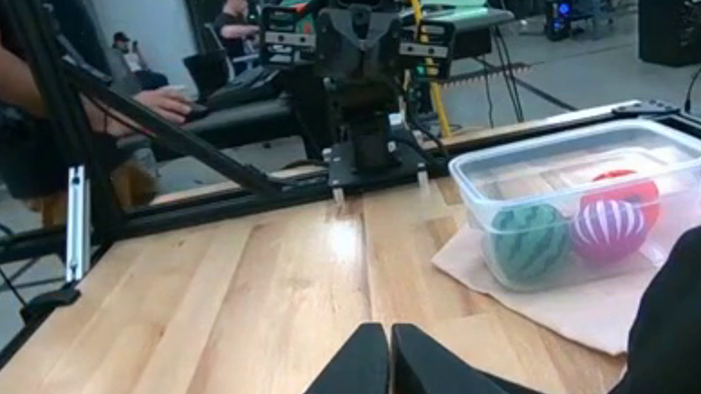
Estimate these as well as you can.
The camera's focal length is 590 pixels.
Relative to the camera, is the surface at column 266, row 355 farther off than the surface at column 206, row 149? No.
Is the camera closer to the surface at column 342, row 375 than to the surface at column 622, row 275? Yes.
How far is the surface at column 217, row 237 from me, looking through this camera? Answer in a sentence. From where the picture was taken, the surface at column 217, row 237 is about 717 mm away.
Estimate the distance between the camera and the surface at column 570, row 152. Answer in a sentence. The surface at column 570, row 152 sits 632 mm from the camera.
